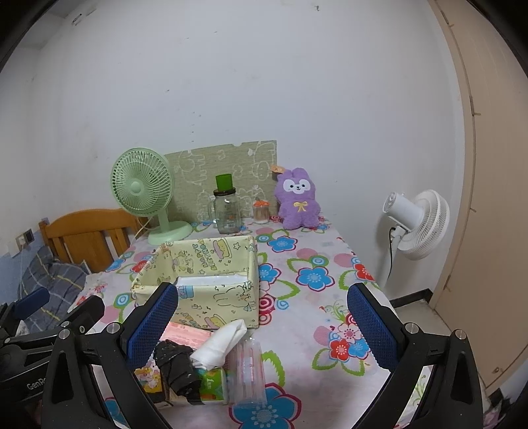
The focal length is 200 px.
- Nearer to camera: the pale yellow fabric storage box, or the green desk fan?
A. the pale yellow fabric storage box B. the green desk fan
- A.
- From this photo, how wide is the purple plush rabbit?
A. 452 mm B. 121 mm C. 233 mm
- B.
